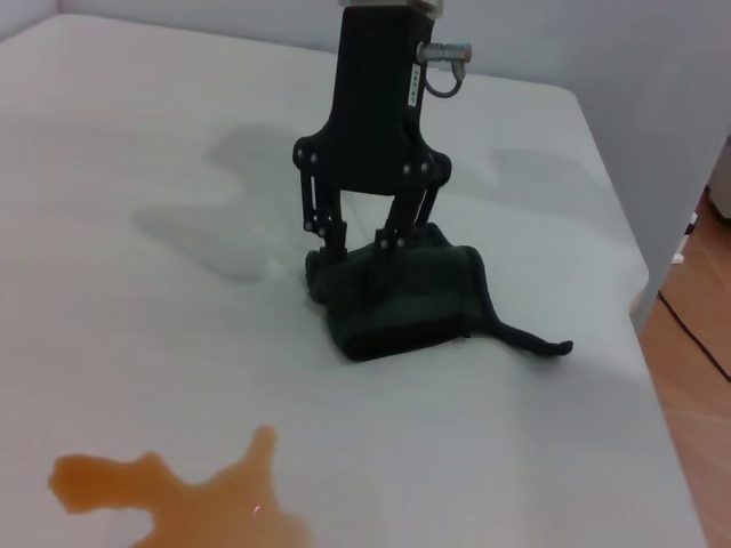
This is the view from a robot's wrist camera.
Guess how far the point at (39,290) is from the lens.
Around 38.3 cm.
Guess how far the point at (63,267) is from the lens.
Around 40.3 cm.
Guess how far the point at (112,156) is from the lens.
Around 52.2 cm.
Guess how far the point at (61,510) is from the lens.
Around 27.3 cm.
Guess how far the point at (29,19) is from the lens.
Around 73.3 cm.
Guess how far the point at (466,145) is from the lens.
Around 62.8 cm.
